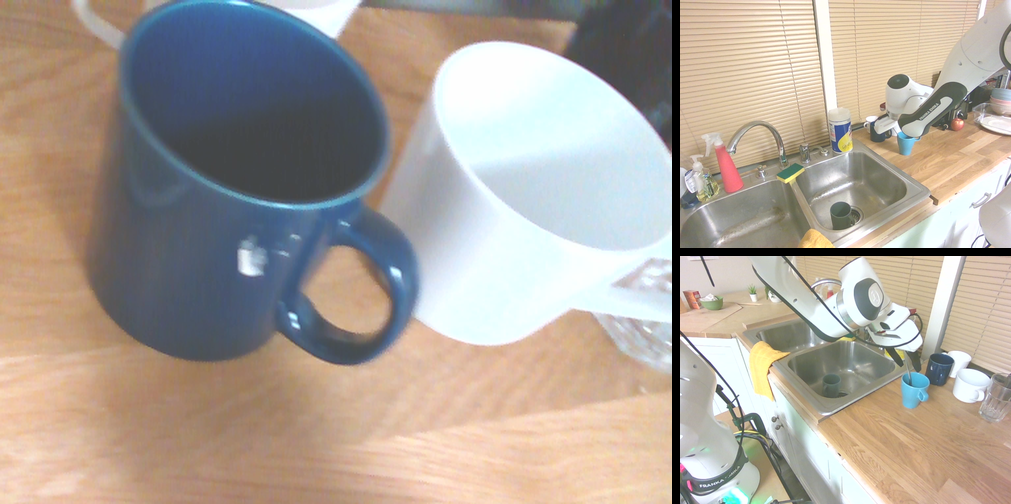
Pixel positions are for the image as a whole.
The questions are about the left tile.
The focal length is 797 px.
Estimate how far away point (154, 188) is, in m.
0.243
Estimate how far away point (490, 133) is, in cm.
37.6
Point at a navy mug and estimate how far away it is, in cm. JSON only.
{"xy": [224, 199], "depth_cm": 23.2}
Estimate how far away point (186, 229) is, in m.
0.249
